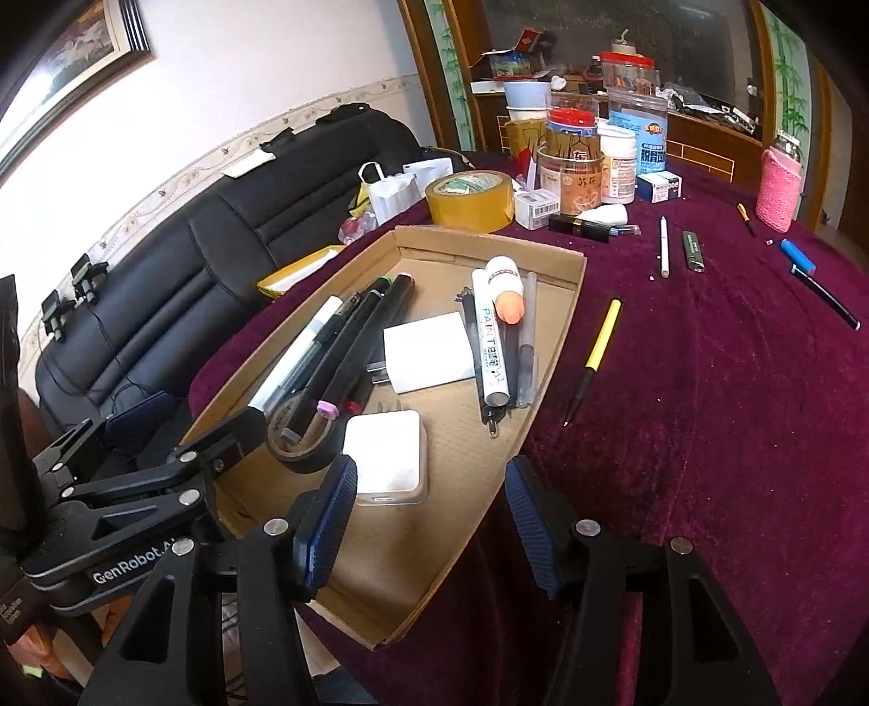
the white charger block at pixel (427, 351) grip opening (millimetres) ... 56
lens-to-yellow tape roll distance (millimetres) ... 337
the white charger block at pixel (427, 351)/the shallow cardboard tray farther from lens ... white charger block
